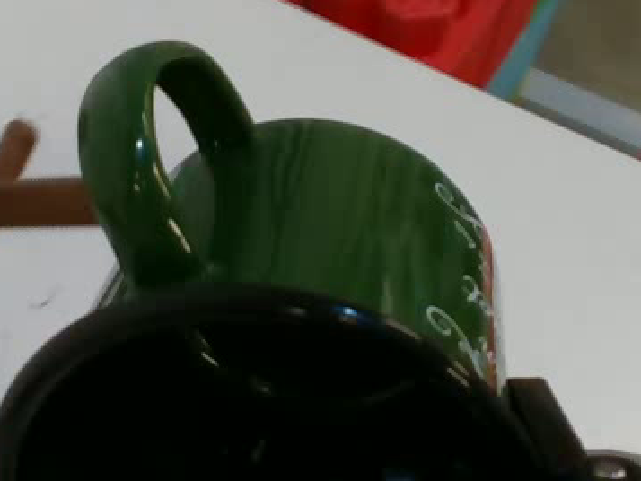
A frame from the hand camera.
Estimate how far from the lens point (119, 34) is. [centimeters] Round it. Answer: Roughly 68 centimeters.
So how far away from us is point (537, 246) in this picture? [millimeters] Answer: Roughly 616 millimeters.
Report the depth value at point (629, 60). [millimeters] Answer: Roughly 1580 millimeters.
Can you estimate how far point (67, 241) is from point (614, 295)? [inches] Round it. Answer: Roughly 12 inches.
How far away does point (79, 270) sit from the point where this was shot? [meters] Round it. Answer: Roughly 0.55 meters.
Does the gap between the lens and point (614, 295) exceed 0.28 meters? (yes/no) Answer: Yes.
